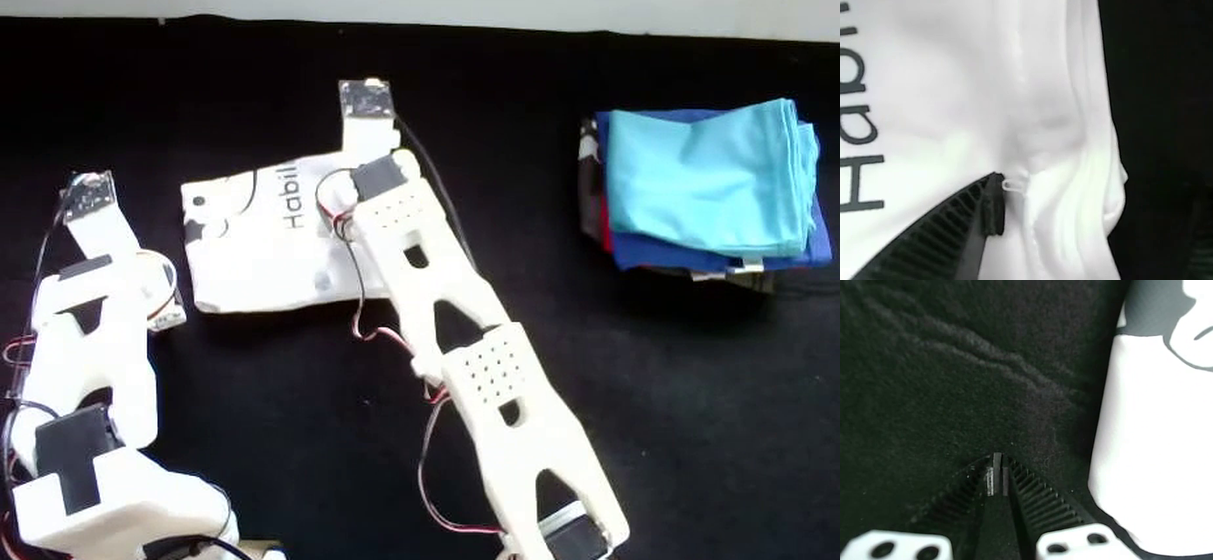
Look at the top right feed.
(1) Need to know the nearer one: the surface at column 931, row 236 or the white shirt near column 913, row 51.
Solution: the surface at column 931, row 236
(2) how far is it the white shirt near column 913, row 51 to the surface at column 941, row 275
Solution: 8.1 cm
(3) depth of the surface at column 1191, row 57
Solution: 12.5 cm
